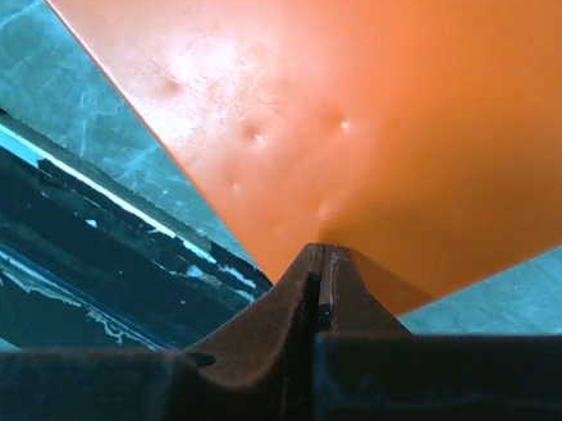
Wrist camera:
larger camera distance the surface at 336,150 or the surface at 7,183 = The surface at 7,183
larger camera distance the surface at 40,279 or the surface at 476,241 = The surface at 40,279
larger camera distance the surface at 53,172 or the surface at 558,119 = The surface at 53,172
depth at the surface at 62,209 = 0.260 meters
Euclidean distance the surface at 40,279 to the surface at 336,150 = 0.198 meters
